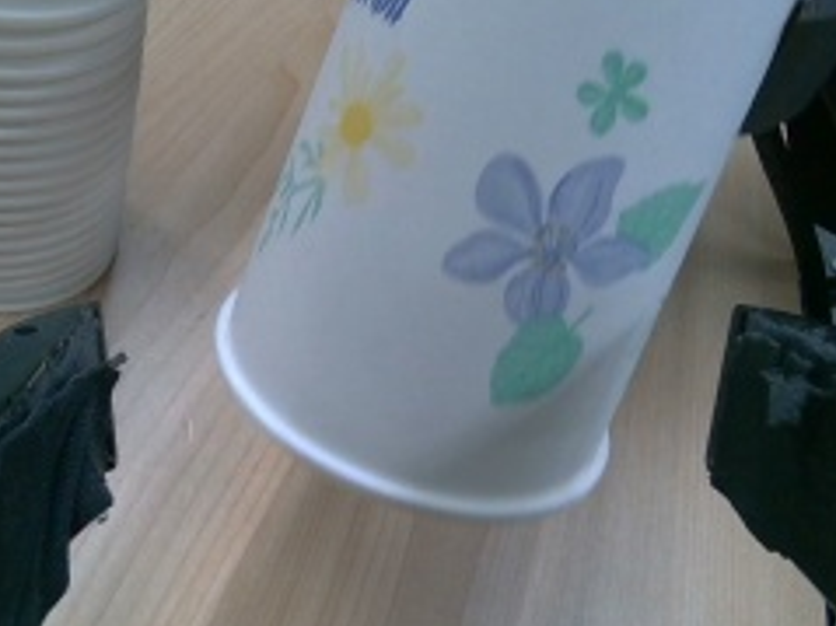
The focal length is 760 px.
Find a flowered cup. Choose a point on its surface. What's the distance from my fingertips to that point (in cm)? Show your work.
Where the fingertips would meet: at (403, 349), depth: about 11.2 cm
Flowered cup: at (550, 54), depth: about 8.9 cm
Forward = object depth - fingertip depth = 8.9 - 11.2 = -2.3 cm
Right of the fingertips: about 1.5 cm
Down from the fingertips: about -3.5 cm
Total distance = sqrt(forward^2 + right^2 + down^2) = sqrt((-2.3)^2 + 1.5^2 + (-3.5)^2) = 4.4 cm
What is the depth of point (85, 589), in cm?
18.1
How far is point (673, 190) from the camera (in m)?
0.097
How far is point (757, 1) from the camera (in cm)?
8.8
